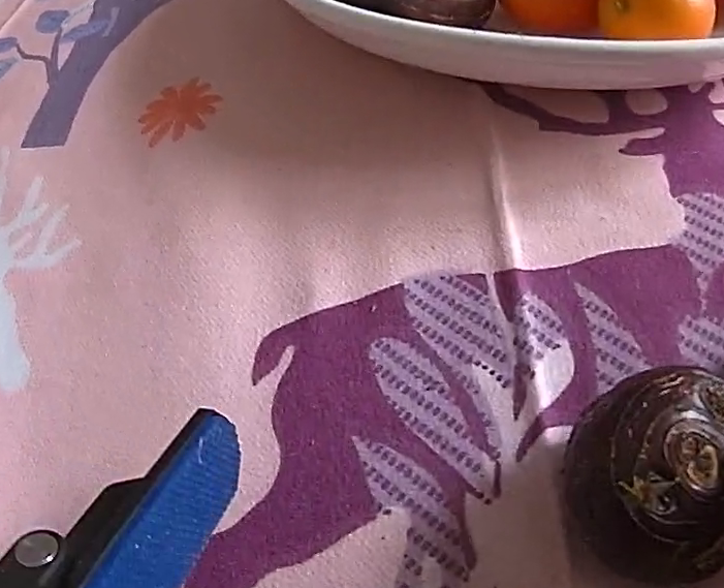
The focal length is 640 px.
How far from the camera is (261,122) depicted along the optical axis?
0.668ft

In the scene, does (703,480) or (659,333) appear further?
(659,333)

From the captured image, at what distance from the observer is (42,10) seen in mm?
301

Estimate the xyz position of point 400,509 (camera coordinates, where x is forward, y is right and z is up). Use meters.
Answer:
(0.126, 0.006, -0.044)

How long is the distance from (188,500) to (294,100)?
145 millimetres

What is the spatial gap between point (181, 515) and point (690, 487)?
3.37 inches

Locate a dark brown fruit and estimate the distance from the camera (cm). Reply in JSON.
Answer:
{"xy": [661, 475], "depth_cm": 9.7}

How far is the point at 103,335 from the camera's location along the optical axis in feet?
0.539

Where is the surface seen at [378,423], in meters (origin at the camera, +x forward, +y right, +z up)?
(0.138, 0.003, -0.028)

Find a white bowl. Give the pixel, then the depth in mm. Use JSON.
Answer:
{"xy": [506, 67], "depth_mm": 159}

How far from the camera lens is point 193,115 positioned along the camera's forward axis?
0.696ft

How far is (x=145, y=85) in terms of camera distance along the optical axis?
0.230m

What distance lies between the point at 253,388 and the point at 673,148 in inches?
5.36

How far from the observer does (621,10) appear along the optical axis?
0.516 feet

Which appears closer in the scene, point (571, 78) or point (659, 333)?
point (659, 333)

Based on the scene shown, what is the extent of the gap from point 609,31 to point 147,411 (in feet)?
0.537

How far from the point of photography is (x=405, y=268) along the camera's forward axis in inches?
6.34

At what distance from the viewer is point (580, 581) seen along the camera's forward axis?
0.109 m

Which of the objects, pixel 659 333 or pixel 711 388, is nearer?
pixel 711 388
